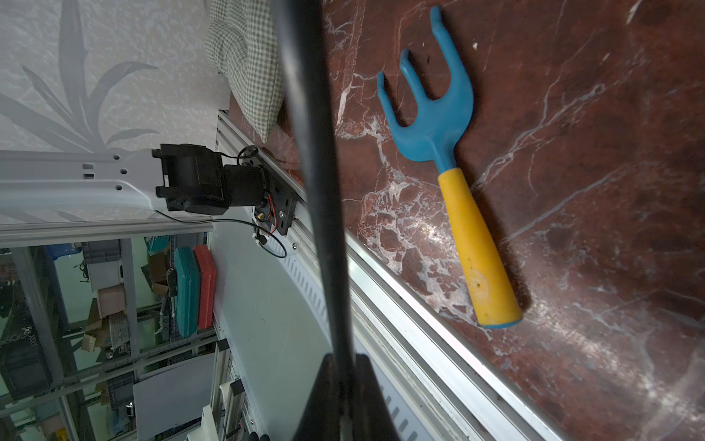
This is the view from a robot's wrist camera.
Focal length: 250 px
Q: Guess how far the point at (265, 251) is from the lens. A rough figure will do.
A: around 453 mm
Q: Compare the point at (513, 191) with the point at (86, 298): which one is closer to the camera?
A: the point at (513, 191)
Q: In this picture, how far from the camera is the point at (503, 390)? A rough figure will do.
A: around 173 mm
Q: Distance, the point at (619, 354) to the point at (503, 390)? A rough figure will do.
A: around 70 mm
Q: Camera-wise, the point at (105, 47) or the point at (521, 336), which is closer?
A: the point at (521, 336)
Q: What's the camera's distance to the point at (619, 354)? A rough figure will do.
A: around 131 mm
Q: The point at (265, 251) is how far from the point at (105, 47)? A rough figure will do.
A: around 466 mm
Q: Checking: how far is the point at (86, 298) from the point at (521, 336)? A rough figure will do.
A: around 3050 mm
